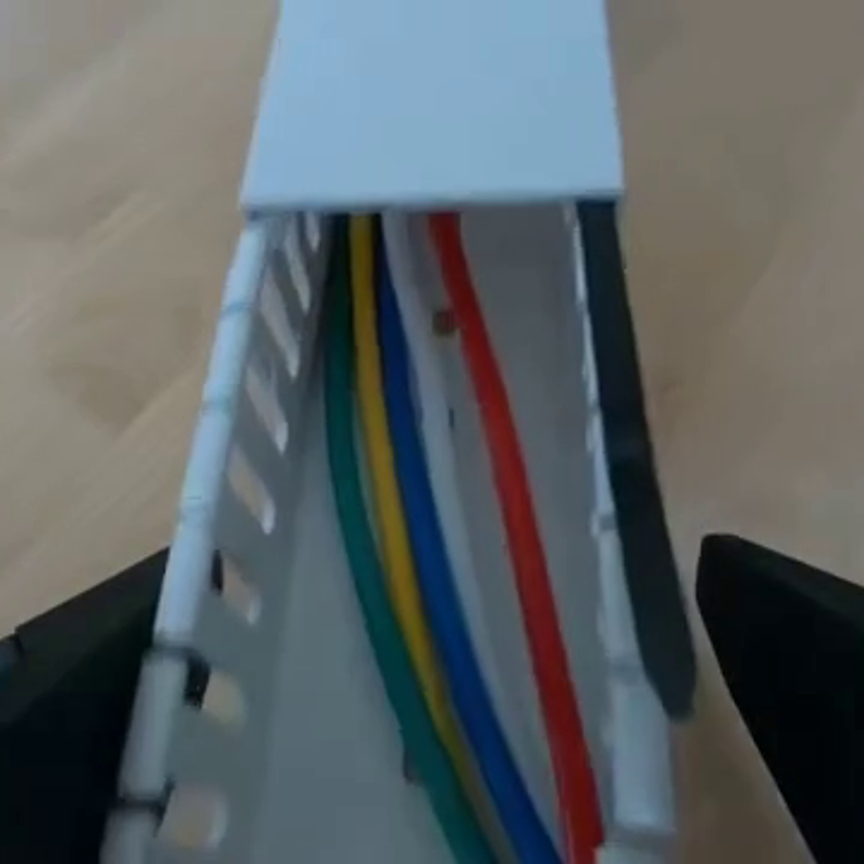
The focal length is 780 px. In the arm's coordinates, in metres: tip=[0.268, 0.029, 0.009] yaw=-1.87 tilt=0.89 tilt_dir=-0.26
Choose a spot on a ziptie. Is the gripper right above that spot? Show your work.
Ziptie: pixel (646, 553)
Going straight down, the gripper lands at: (470, 598)
Offset right in the picture ≈ 0.018 m
Offset up in the picture ≈ -0.008 m (as if seen from straight overhead; perspective puts the point's pixel above the landing spot)
Picture right, in the arm's axes = (cos(yaw), sin(yaw)) = (cos(-1.87), sin(-1.87)) = (-0.295, -0.956)
Picture up, in the arm's axes = (-sin(yaw), cos(yaw)) = (0.956, -0.295)
Move = offset right × picture right + offset up × picture up = 0.018 × (-0.295, -0.956) + (-0.008) × (0.956, -0.295) = (-0.013, -0.015) m
Target = tip + move = (0.268, 0.029) + (-0.013, -0.015) = (0.255, 0.014) m
Distance to move = √((-0.013)² + (-0.015)²) = 0.01985 m
Lined up (within 0.02 m)? 0.01985 < 0.02, so yes
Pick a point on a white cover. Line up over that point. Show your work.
White cover: pixel (430, 109)
Going straight down, the gripper lands at: (470, 598)
Offset right in the picture ≈ -0.004 m
Offset up in the picture ≈ 0.052 m
Picture right, in the arm's axes = (cos(yaw), sin(yaw)) = (cos(-1.87), sin(-1.87)) = (-0.295, -0.956)
Picture up, in the arm's axes = (-sin(yaw), cos(yaw)) = (0.956, -0.295)
Move = offset right × picture right + offset up × picture up = -0.004 × (-0.295, -0.956) + 0.052 × (0.956, -0.295) = (0.051, -0.012) m
Target = tip + move = (0.268, 0.029) + (0.051, -0.012) = (0.319, 0.017) m
Distance to move = √(0.051² + (-0.012)²) = 0.052 m
Lined up before moving (within 0.02 m)? 0.052 ≥ 0.02, so no
